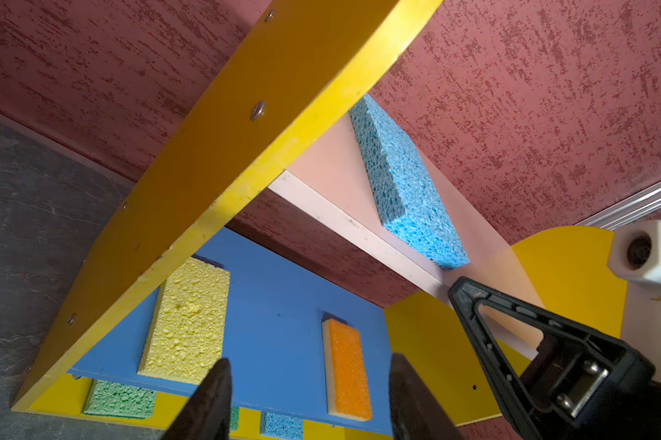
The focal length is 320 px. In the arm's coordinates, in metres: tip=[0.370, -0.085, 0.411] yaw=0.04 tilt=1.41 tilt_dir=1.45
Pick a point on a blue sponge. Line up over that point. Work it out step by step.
Blue sponge: pixel (407, 198)
Going straight down, the gripper lands: below the picture
Offset right in the picture: about 0.052 m
Offset up in the picture: about 0.095 m
Picture right, in the arm's axes = (cos(yaw), sin(yaw)) = (cos(0.04), sin(0.04)) = (0.999, 0.040)
Picture up, in the arm's axes = (-sin(yaw), cos(yaw)) = (-0.040, 0.999)
Move = offset right * picture right + offset up * picture up = 0.052 * (0.999, 0.040) + 0.095 * (-0.040, 0.999) = (0.048, 0.097) m
Target = tip + move = (0.370, -0.085) + (0.048, 0.097) = (0.418, 0.012) m
Distance to move = sqrt(0.048^2 + 0.097^2) = 0.108 m
Lined up before moving (within 0.02 m)? 0.108 >= 0.02, so no
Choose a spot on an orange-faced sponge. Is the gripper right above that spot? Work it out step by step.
Orange-faced sponge: pixel (344, 361)
Going straight down, the gripper lands: below the picture
Offset right in the picture: about 0.290 m
Offset up in the picture: about 0.166 m
Picture right, in the arm's axes = (cos(yaw), sin(yaw)) = (cos(0.04), sin(0.04)) = (0.999, 0.040)
Picture up, in the arm's axes = (-sin(yaw), cos(yaw)) = (-0.040, 0.999)
Move = offset right * picture right + offset up * picture up = 0.290 * (0.999, 0.040) + 0.166 * (-0.040, 0.999) = (0.283, 0.177) m
Target = tip + move = (0.370, -0.085) + (0.283, 0.177) = (0.653, 0.092) m
Distance to move = sqrt(0.283^2 + 0.177^2) = 0.334 m
Lined up (within 0.02 m)? 0.334 >= 0.02, so no
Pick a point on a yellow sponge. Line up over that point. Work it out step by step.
Yellow sponge: pixel (183, 347)
Going straight down, the gripper lands: below the picture
Offset right in the picture: about 0.059 m
Offset up in the picture: about 0.112 m
Picture right, in the arm's axes = (cos(yaw), sin(yaw)) = (cos(0.04), sin(0.04)) = (0.999, 0.040)
Picture up, in the arm's axes = (-sin(yaw), cos(yaw)) = (-0.040, 0.999)
Move = offset right * picture right + offset up * picture up = 0.059 * (0.999, 0.040) + 0.112 * (-0.040, 0.999) = (0.054, 0.114) m
Target = tip + move = (0.370, -0.085) + (0.054, 0.114) = (0.424, 0.029) m
Distance to move = sqrt(0.054^2 + 0.114^2) = 0.126 m
Lined up before moving (within 0.02 m)? 0.126 >= 0.02, so no
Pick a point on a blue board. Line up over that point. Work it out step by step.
Blue board: pixel (281, 298)
Going straight down, the gripper lands: below the picture
Offset right in the picture: about 0.183 m
Offset up in the picture: about 0.224 m
Picture right, in the arm's axes = (cos(yaw), sin(yaw)) = (cos(0.04), sin(0.04)) = (0.999, 0.040)
Picture up, in the arm's axes = (-sin(yaw), cos(yaw)) = (-0.040, 0.999)
Move = offset right * picture right + offset up * picture up = 0.183 * (0.999, 0.040) + 0.224 * (-0.040, 0.999) = (0.174, 0.231) m
Target = tip + move = (0.370, -0.085) + (0.174, 0.231) = (0.544, 0.146) m
Distance to move = sqrt(0.174^2 + 0.231^2) = 0.289 m
Lined up before moving (within 0.02 m)? 0.289 >= 0.02, so no
